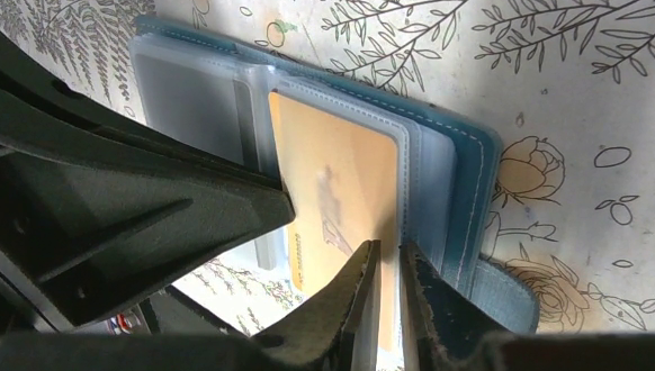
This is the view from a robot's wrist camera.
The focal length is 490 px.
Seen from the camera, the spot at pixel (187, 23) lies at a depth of 8 inches.
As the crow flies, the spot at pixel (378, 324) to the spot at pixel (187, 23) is 5 inches.
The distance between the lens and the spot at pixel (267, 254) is 9 inches.
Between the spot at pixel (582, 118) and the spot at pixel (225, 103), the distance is 5 inches.
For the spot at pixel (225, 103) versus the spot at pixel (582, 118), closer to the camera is the spot at pixel (582, 118).
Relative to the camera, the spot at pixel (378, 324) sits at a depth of 7 inches.
